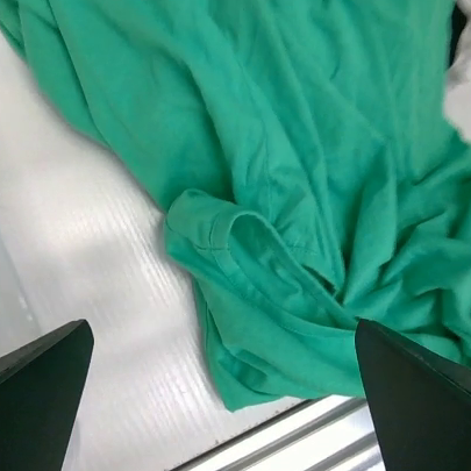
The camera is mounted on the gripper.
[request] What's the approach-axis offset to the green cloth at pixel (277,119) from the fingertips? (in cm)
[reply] Still 14.1 cm.
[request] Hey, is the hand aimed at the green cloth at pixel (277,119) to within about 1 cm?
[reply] no
